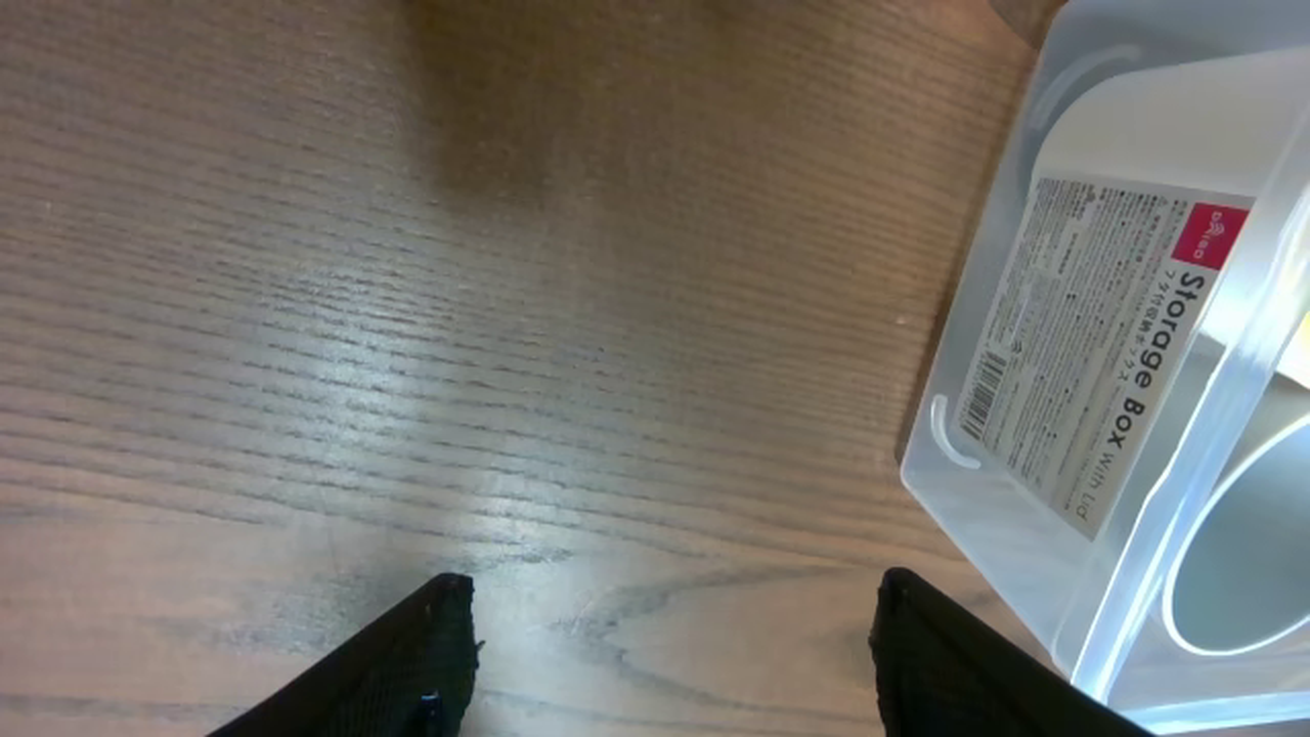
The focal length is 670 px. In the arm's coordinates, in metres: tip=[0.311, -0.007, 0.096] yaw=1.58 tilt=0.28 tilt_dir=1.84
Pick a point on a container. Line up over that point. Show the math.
Container: at (1139, 551)
Spot straight below the gripper: (565, 352)
Gap right in the picture ≈ 0.104 m
Gap up in the picture ≈ -0.016 m
Picture right, in the arm's axes = (cos(yaw), sin(yaw)) = (cos(1.58), sin(1.58)) = (-0.009, 1.000)
Picture up, in the arm's axes = (-sin(yaw), cos(yaw)) = (-1.000, -0.009)
Move = gap right × picture right + gap up × picture up = 0.104 × (-0.009, 1.000) + (-0.016) × (-1.000, -0.009) = (0.015, 0.104) m
Target = tip + move = (0.311, -0.007) + (0.015, 0.104) = (0.326, 0.097) m
Distance to move = √(0.015² + 0.104²) = 0.105 m
Already lined up (within 0.02 m)? 0.105 ≥ 0.02, so no
